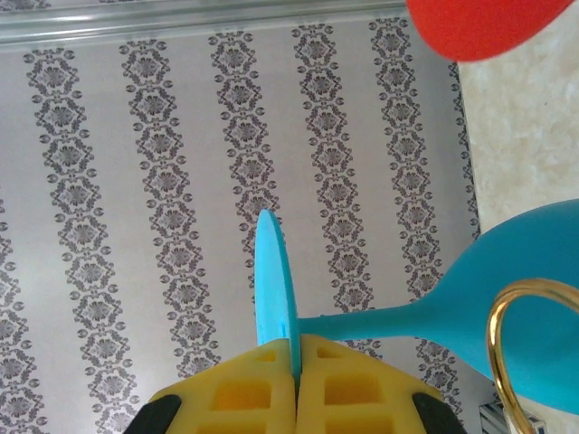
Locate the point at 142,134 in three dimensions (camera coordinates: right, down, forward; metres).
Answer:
(-0.228, -0.134, 0.548)

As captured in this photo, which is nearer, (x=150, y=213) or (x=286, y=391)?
(x=286, y=391)

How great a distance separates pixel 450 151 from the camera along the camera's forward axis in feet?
2.049

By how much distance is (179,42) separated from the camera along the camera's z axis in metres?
0.552

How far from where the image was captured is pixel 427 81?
0.614 m

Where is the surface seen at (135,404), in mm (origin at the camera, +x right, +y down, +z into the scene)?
(-245, 291, 558)

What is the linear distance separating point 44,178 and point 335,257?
0.467 metres

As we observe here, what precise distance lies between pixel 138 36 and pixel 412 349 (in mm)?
681

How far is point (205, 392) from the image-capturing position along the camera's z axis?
6.5cm

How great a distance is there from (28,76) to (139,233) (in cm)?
28.1

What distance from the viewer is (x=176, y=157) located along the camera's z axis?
0.557 meters

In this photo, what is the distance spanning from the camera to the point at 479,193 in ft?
1.796

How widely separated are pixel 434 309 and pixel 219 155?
497 millimetres

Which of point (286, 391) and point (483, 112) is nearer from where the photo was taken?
point (286, 391)

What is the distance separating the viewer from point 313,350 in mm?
81

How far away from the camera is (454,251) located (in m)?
0.630

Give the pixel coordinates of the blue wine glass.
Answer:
(525,316)

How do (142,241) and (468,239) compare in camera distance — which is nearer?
(142,241)
